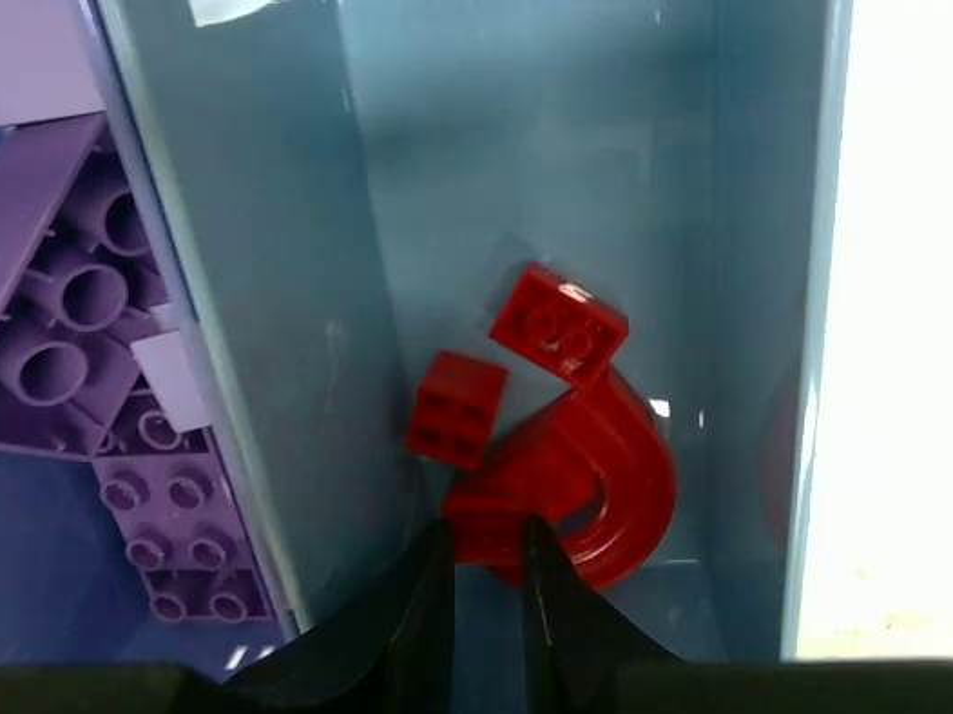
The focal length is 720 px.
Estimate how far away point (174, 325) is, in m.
0.131
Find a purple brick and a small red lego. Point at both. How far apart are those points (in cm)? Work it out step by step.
Purple brick: at (48, 285), depth ≈ 11.7 cm
Small red lego: at (551, 321), depth ≈ 14.0 cm
Gap in the image plane ≈ 8.4 cm
Depth gap = 14.0 - 11.7 = 2.3 cm
Total distance = √(gap in the image plane² + depth gap²) = √(8.4² + 2.3²) = 8.7 cm
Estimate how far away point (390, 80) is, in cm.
13.6
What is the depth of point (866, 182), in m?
0.138
